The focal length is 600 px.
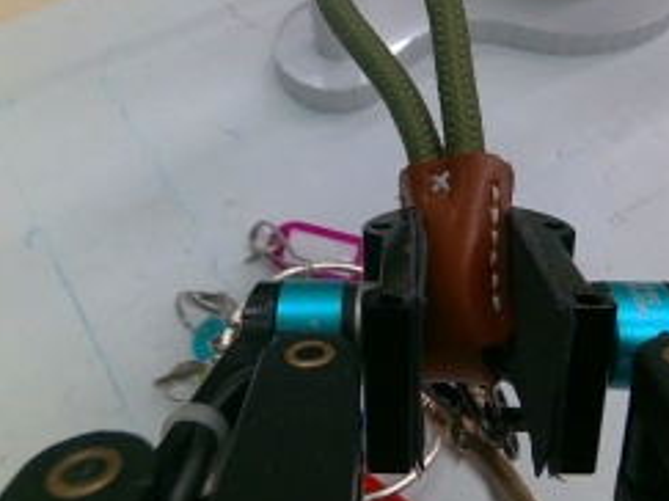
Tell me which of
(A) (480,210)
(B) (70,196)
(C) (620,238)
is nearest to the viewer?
(A) (480,210)

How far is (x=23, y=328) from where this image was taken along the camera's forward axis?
0.816 feet

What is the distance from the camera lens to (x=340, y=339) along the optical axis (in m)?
0.074

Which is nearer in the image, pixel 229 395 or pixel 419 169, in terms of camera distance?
pixel 229 395

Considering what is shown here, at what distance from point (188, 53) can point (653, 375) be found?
274 mm

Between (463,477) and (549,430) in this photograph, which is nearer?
(549,430)

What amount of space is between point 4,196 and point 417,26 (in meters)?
0.196

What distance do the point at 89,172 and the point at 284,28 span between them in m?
0.107

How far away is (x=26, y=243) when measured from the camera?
0.262 m

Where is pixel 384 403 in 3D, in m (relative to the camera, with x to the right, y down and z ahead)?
(0.007, 0.020, 0.080)

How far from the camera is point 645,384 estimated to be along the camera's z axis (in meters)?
0.067

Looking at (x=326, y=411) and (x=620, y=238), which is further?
(x=620, y=238)

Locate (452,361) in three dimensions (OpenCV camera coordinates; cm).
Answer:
(2.0, 1.9, 9.9)

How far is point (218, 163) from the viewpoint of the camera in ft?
0.885

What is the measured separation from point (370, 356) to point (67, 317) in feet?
0.663

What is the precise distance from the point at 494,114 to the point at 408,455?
8.62 inches

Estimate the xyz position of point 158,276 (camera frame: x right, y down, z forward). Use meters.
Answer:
(-0.070, 0.010, 0.253)

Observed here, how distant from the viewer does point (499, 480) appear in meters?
0.215

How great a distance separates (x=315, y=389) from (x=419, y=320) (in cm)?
2.0

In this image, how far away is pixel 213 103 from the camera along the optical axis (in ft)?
0.924

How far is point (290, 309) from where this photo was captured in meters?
0.085

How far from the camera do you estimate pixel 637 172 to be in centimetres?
25.5

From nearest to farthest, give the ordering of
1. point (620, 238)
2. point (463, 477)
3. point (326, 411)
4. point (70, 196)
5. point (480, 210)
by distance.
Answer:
point (326, 411) → point (480, 210) → point (463, 477) → point (620, 238) → point (70, 196)
